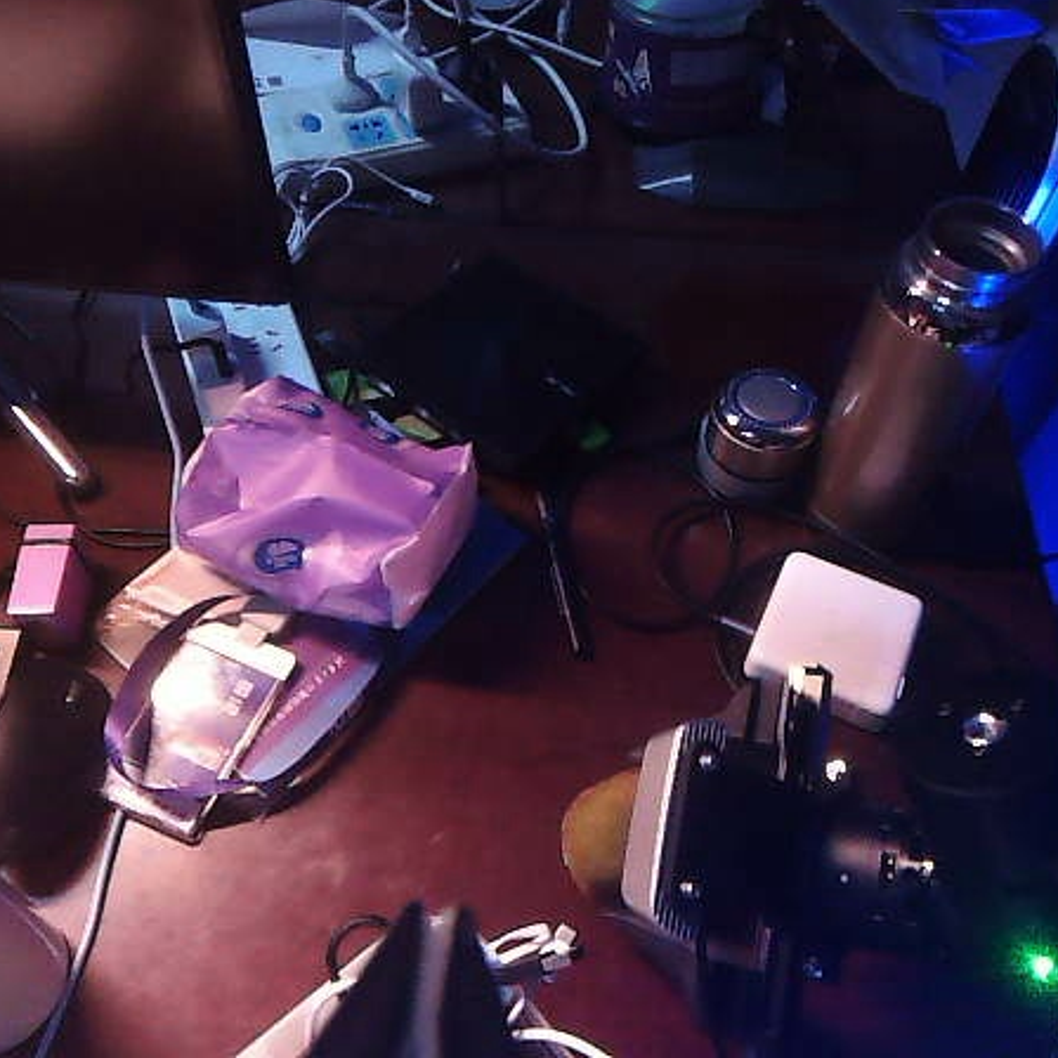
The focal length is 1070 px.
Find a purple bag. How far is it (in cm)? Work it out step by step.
Location: (312, 504)
Edges: (195, 458), (454, 554)
Apparent size = sqrt((454 - 195)**2 + (554 - 458)**2) = 276 px
Actual size ~ 14.5 cm
Depth = focal length * actual size / apparent size = 1070 * 14.5 / 276 = 56.2 cm
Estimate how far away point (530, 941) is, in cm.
42.2
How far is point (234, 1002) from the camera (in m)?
0.494
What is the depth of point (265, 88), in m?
0.852
